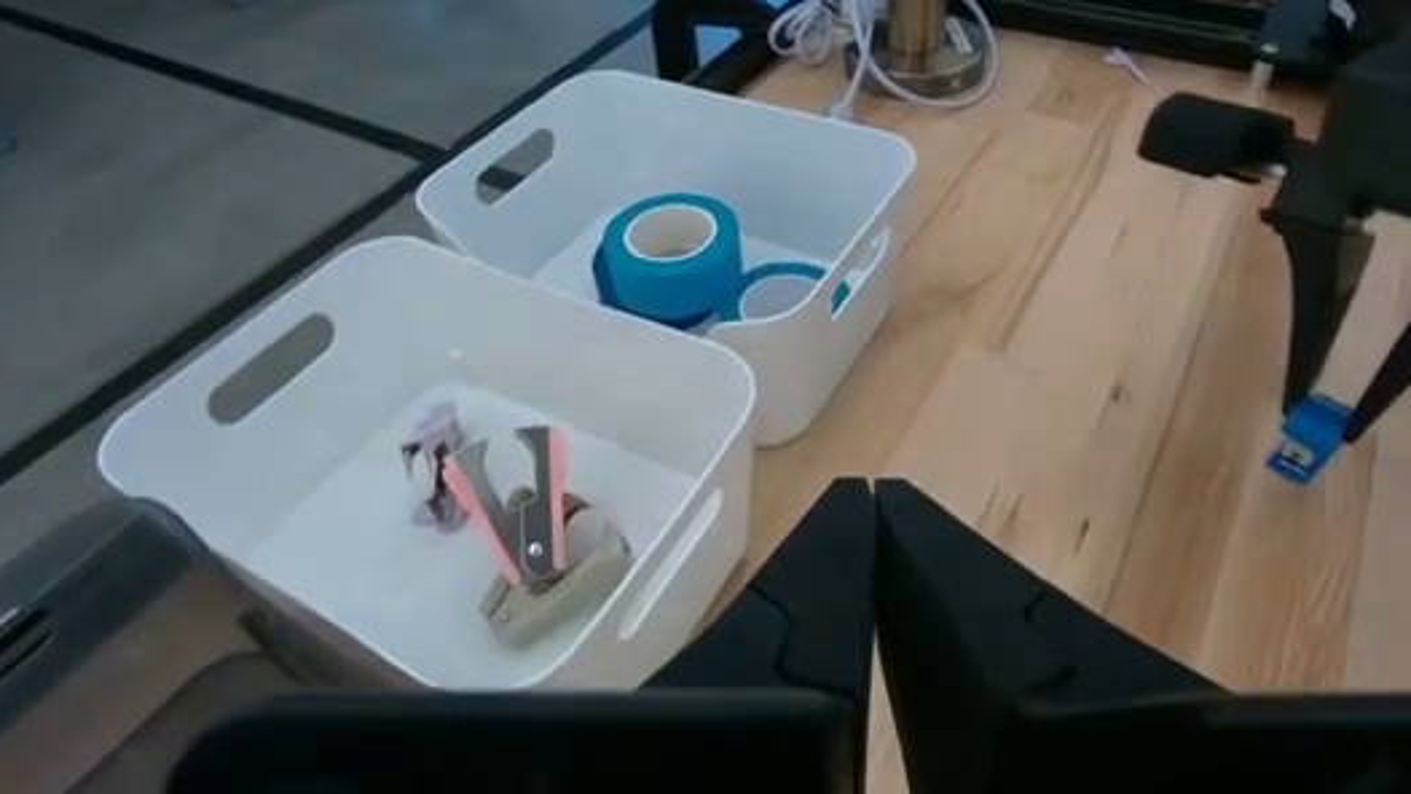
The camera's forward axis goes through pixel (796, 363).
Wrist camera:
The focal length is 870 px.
I need the 3D location of the blue tape roll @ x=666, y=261 in the camera's coordinate frame (x right, y down, z forward). What is it in millimeters?

(-55, -44, 377)

